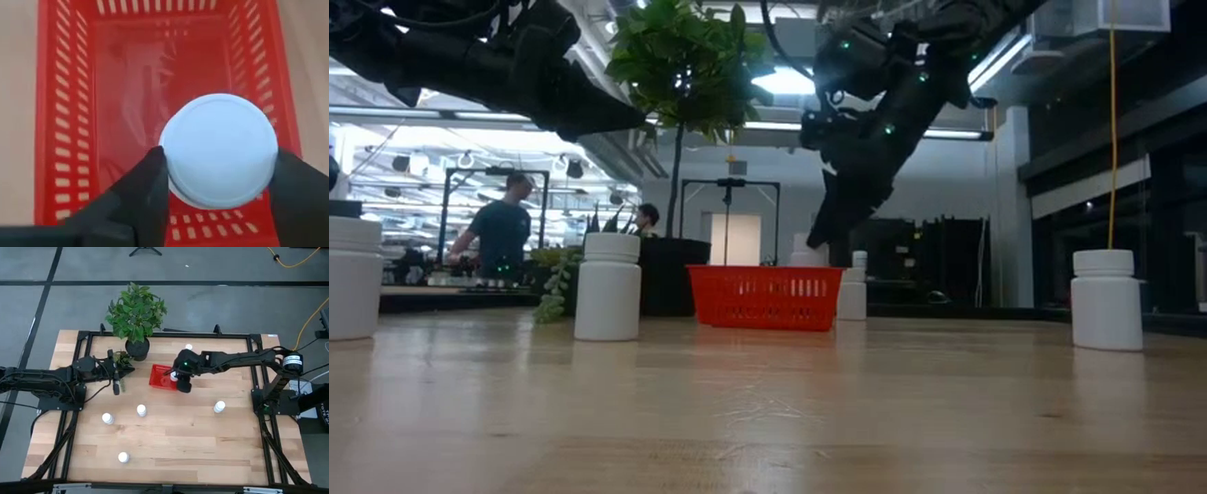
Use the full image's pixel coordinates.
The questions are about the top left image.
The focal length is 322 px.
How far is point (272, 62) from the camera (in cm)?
15.6
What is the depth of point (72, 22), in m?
0.177
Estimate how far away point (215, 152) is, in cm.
9.6
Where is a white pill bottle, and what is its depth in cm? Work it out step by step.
Location: (217, 150)
Endpoints: (209, 95), (230, 207)
Span in the image = sqrt((230 - 209)^2 + (207 - 95)^2) = 114 px
Actual span: about 3.5 cm
Depth = focal length * actual span / span in the image = 322 * 3.5 / 114 = 9.9 cm
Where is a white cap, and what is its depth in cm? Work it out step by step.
Location: (182, 179)
Endpoints: (207, 95), (233, 208)
Span in the image = sqrt((233 - 207)^2 + (208 - 95)^2) = 116 px
Actual span: about 3.5 cm
Depth = focal length * actual span / span in the image = 322 * 3.5 / 116 = 9.7 cm
